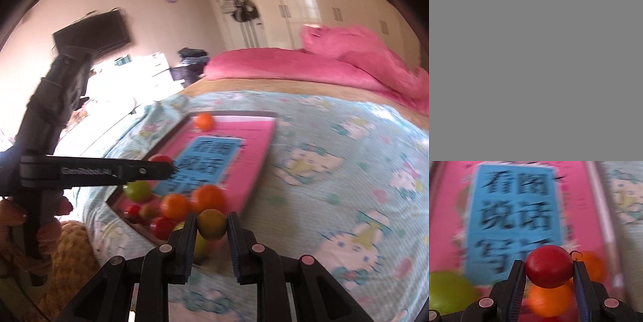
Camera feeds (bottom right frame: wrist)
Width-wise, the red fruit seen at (549, 267) comes in at 0.030 metres.
Between the red fruit seen at (549, 267) and the pink book seen at (512, 197), the more distant from the lens is the pink book.
The tray seen at (593, 166) has a depth from the camera of 0.273 metres.
The real-world distance between the tray seen at (593, 166) and the red fruit seen at (549, 267) is approximately 0.203 metres.
